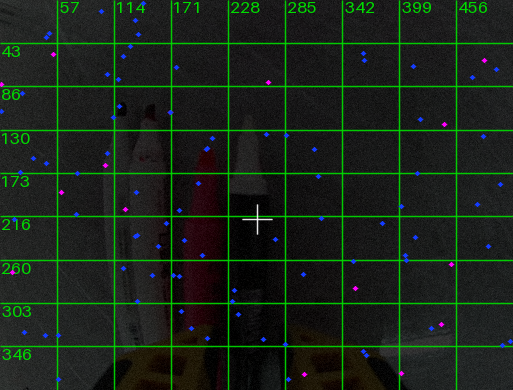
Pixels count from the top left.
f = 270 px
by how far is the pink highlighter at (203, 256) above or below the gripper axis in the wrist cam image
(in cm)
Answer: 2.6 centimetres up.
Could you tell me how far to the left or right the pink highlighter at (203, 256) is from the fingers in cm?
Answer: 1.9 centimetres to the left.
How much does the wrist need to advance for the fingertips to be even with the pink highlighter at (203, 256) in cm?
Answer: 1.5 centimetres.
